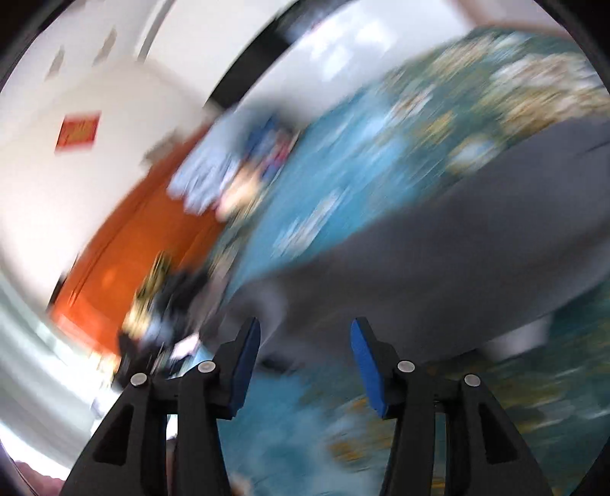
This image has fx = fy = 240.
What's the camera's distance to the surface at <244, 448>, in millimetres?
approx. 240 mm

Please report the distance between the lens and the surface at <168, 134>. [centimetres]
approx. 134.8 cm

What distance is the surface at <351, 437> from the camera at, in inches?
approx. 6.5 in

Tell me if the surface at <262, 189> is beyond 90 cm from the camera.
yes

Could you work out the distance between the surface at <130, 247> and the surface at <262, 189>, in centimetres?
approx. 73.5 cm

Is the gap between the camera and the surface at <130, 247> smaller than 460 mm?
no

